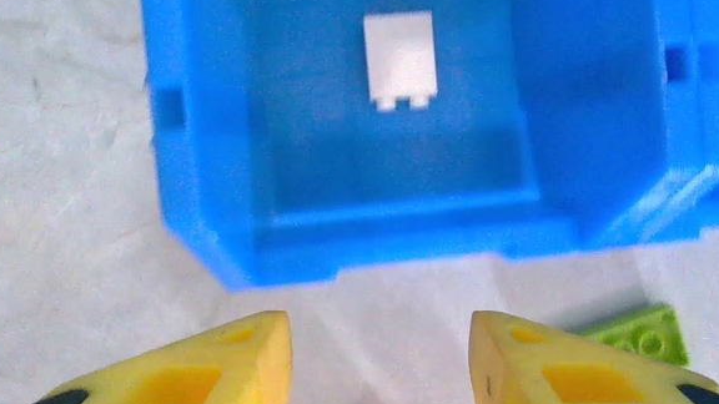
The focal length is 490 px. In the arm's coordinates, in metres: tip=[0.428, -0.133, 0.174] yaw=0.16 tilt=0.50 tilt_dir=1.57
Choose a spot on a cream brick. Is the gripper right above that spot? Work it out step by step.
Cream brick: at (400, 61)
Going straight down, the gripper lands at: (356, 252)
Offset right in the image ≈ 0.022 m
Offset up in the image ≈ 0.081 m
Image right, in the arm's axes = (cos(yaw), sin(yaw)) = (cos(0.16), sin(0.16)) = (0.987, 0.159)
Image up, in the arm's axes = (-sin(yaw), cos(yaw)) = (-0.159, 0.987)
Move = offset right × image right + offset up × image up = 0.022 × (0.987, 0.159) + 0.081 × (-0.159, 0.987) = (0.009, 0.083) m
New position = tip + move = (0.428, -0.133) + (0.009, 0.083) = (0.437, -0.050) m
Length of the move = √(0.009² + 0.083²) = 0.083 m
Lined up (within 0.02 m)? 0.083 ≥ 0.02, so no
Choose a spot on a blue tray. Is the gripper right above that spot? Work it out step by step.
Blue tray: at (196, 201)
Going straight down, the gripper lands at: (356, 252)
Offset right in the image ≈ -0.045 m
Offset up in the image ≈ 0.023 m
Image right, in the arm's axes = (cos(yaw), sin(yaw)) = (cos(0.16), sin(0.16)) = (0.987, 0.159)
Image up, in the arm's axes = (-sin(yaw), cos(yaw)) = (-0.159, 0.987)
Move = offset right × image right + offset up × image up = -0.045 × (0.987, 0.159) + 0.023 × (-0.159, 0.987) = (-0.048, 0.016) m
New position = tip + move = (0.428, -0.133) + (-0.048, 0.016) = (0.380, -0.117) m
Length of the move = √((-0.048)² + 0.016²) = 0.051 m
Lined up (within 0.02 m)? 0.051 ≥ 0.02, so no
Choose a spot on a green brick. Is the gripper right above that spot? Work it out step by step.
Green brick: at (639, 332)
Going straight down, the gripper lands at: (356, 252)
Offset right in the image ≈ 0.144 m
Offset up in the image ≈ -0.052 m
Image right, in the arm's axes = (cos(yaw), sin(yaw)) = (cos(0.16), sin(0.16)) = (0.987, 0.159)
Image up, in the arm's axes = (-sin(yaw), cos(yaw)) = (-0.159, 0.987)
Move = offset right × image right + offset up × image up = 0.144 × (0.987, 0.159) + (-0.052) × (-0.159, 0.987) = (0.150, -0.028) m
New position = tip + move = (0.428, -0.133) + (0.150, -0.028) = (0.578, -0.161) m
Length of the move = √(0.150² + (-0.028)²) = 0.153 m
Lined up (within 0.02 m)? 0.153 ≥ 0.02, so no
